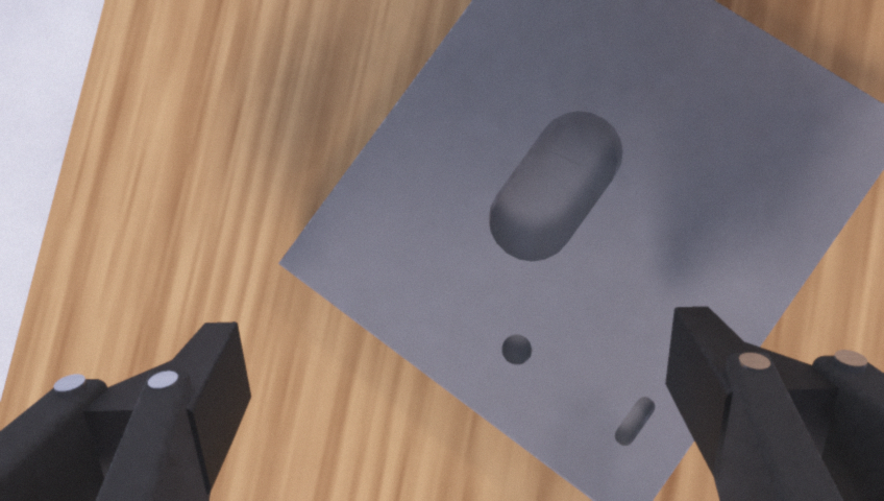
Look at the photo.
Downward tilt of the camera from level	82°
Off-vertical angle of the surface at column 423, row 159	90°
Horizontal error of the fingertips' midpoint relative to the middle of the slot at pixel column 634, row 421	4 cm
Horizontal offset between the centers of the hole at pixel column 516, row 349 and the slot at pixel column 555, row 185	4 cm
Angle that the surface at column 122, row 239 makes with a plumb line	90°
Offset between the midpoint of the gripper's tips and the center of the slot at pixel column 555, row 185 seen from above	4 cm
